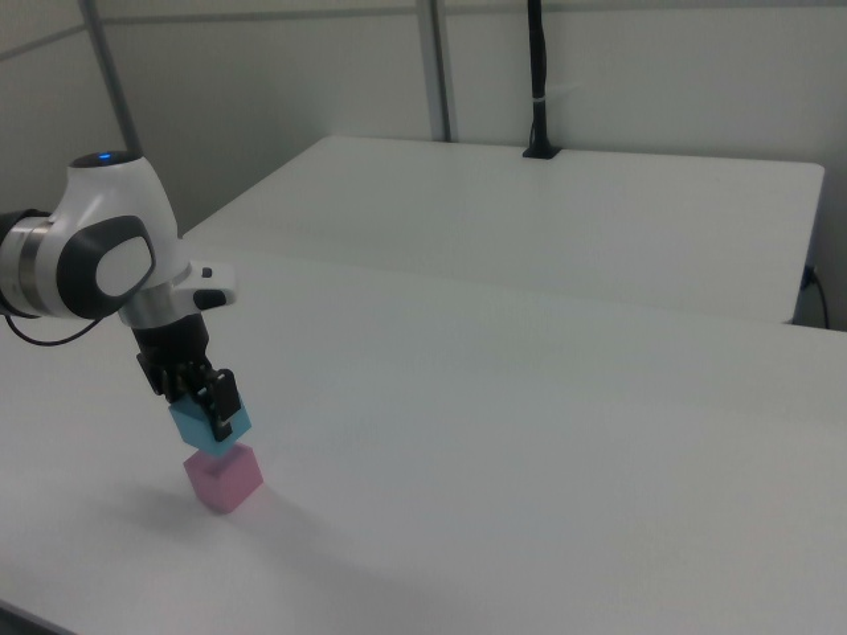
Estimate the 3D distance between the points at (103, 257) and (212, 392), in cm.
22.1
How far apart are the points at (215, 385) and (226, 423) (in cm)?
7.9
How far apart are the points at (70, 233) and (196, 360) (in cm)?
22.2
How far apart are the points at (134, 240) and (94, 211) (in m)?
0.043
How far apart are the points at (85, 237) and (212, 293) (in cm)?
15.9
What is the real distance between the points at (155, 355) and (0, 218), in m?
0.207
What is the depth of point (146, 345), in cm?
87.5
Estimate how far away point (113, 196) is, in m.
0.764
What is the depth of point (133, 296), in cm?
83.0
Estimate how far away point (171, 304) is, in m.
0.846
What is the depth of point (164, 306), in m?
0.842
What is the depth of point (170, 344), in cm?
87.1
